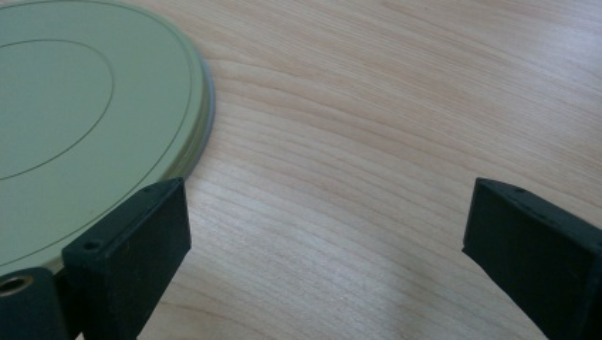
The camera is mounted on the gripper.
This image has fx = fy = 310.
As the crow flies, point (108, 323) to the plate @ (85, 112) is 11 cm.
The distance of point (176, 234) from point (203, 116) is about 7 cm.
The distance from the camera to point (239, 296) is 11 cm.
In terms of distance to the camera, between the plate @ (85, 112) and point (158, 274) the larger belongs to the plate @ (85, 112).
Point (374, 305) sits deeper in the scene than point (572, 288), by 5 cm.
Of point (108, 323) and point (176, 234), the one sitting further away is point (176, 234).
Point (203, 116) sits 14 cm from the camera.
